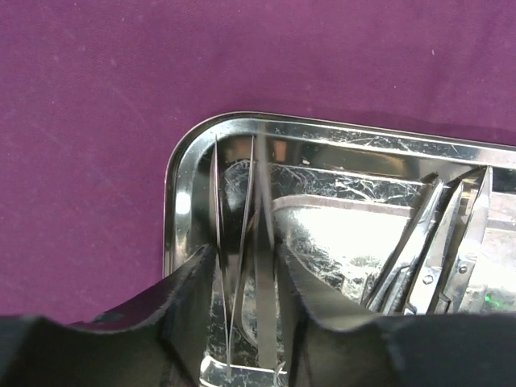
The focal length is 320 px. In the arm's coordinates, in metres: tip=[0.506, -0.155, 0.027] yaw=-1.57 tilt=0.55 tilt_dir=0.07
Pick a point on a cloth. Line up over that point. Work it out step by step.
Cloth: pixel (106, 80)
Where the gripper would land: (246, 243)
Error right in the image ≈ -0.060 m
Error up in the image ≈ 0.075 m
Image right, in the arm's axes = (cos(yaw), sin(yaw)) = (cos(-1.57), sin(-1.57)) = (0.001, -1.000)
Image up, in the arm's axes = (-sin(yaw), cos(yaw)) = (1.000, 0.001)
Move = error right × image right + error up × image up = -0.060 × (0.001, -1.000) + 0.075 × (1.000, 0.001) = (0.075, 0.060) m
Goal = tip + move = (0.506, -0.155) + (0.075, 0.060) = (0.581, -0.095) m
Length of the move = √(0.075² + 0.060²) = 0.096 m
Lined up before moving (within 0.02 m)? 0.096 ≥ 0.02, so no
